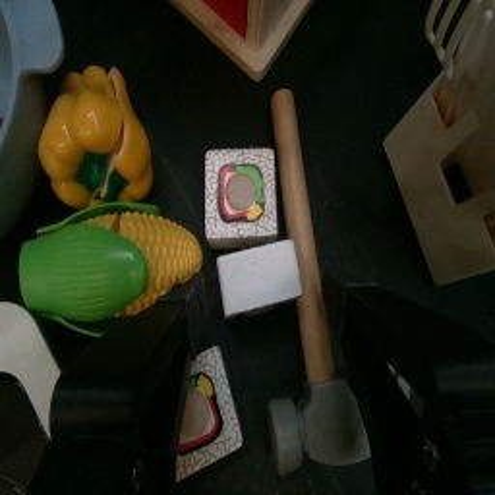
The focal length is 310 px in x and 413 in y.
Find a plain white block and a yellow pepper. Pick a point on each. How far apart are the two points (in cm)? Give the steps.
Plain white block: pixel (258, 281), depth ≈ 14.0 cm
Yellow pepper: pixel (93, 132), depth ≈ 13.8 cm
Gap across the image ≈ 9.1 cm
Depth gap = 14.0 - 13.8 = 0.2 cm
Total distance = √(gap across the image² + depth gap²) = √(9.1² + 0.2²) = 9.1 cm
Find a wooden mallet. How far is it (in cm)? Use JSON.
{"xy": [300, 232], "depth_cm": 16.7}
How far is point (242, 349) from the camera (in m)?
0.169
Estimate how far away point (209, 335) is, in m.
0.168
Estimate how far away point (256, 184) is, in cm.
16.3
